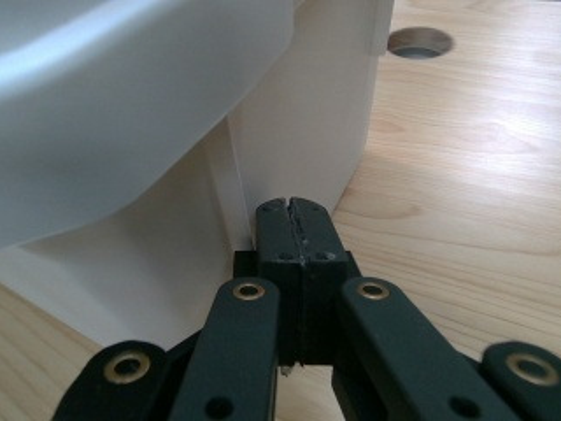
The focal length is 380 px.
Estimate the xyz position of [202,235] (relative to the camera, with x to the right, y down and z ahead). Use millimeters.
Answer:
(-19, 6, 89)

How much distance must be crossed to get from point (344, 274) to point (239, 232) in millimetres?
31

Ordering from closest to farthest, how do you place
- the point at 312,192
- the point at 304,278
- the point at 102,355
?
the point at 102,355 < the point at 304,278 < the point at 312,192

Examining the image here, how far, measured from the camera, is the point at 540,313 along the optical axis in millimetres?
150

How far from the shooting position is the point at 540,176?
0.637 ft

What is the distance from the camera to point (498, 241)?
17.2cm

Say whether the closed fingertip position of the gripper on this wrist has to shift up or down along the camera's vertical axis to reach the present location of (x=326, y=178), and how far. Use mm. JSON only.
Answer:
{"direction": "up", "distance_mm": 23}

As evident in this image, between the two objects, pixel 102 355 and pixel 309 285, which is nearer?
pixel 102 355

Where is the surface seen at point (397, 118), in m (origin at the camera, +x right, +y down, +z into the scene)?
(0.070, -0.056, 0.234)

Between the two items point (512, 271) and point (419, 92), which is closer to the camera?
point (512, 271)

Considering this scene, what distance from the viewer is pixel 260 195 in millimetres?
102

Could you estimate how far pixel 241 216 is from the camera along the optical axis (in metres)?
0.095

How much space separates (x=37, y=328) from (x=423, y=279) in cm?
17.0

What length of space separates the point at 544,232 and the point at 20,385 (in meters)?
0.231

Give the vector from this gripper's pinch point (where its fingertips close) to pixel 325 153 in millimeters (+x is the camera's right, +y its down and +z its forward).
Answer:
(16, -31, 39)

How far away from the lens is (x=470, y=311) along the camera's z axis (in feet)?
0.501

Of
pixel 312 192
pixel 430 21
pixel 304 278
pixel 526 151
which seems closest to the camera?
pixel 304 278

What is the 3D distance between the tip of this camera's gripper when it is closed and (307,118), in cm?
3.7

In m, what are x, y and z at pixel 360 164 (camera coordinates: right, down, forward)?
(0.043, -0.025, 0.212)

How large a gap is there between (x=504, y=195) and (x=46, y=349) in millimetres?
220

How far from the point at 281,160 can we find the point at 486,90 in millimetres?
197

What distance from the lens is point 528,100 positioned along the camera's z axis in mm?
233

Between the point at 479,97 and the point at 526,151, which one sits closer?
the point at 526,151

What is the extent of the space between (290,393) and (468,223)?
0.362 ft

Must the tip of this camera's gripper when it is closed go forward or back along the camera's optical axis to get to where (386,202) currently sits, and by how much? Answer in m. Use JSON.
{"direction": "forward", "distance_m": 0.080}

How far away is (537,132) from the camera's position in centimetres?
21.4

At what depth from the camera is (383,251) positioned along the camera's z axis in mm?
174
